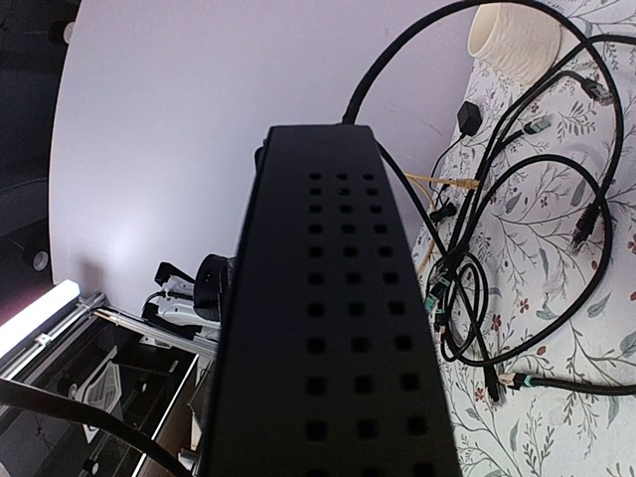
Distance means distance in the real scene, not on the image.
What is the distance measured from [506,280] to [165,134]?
0.689m

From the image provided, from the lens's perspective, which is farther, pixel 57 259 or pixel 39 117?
pixel 39 117

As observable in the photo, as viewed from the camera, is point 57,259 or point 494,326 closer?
point 494,326

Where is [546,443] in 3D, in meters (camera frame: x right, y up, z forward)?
(0.173, -0.158, 0.185)

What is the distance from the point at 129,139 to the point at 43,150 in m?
2.597

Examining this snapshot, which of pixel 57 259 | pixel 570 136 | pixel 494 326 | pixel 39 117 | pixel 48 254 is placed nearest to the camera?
pixel 570 136

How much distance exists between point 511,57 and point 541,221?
0.187m

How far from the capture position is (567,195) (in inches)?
9.78

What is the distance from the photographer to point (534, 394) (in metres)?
0.222

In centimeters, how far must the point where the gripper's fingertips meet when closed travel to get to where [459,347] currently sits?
33.0

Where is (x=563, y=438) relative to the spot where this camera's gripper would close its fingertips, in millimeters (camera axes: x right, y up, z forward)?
(175, -94, 77)

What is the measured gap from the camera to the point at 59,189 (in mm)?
718

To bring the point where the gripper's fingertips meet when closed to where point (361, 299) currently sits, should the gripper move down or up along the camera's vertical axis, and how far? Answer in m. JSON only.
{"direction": "up", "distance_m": 0.043}

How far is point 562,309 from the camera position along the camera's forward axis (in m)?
0.224

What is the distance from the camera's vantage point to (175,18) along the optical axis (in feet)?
1.884

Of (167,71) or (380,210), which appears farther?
(167,71)

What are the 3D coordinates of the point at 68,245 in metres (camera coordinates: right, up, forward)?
(-0.712, -0.025, 0.776)

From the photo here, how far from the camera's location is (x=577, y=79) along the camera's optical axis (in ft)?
0.806

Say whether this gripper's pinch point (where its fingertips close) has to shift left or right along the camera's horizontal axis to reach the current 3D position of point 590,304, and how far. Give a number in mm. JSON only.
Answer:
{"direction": "right", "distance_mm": 201}

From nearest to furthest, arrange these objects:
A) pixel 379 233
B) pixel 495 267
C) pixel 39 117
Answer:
pixel 379 233, pixel 495 267, pixel 39 117

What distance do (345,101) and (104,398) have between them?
171.71 inches

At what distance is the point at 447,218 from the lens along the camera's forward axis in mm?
524

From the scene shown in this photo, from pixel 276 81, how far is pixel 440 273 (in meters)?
0.470

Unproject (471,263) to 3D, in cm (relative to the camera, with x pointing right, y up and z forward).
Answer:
(19.5, -3.5, 40.6)

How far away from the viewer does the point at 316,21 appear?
0.577 meters

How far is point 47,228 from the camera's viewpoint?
219.4 centimetres

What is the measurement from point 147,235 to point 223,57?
1.466 ft
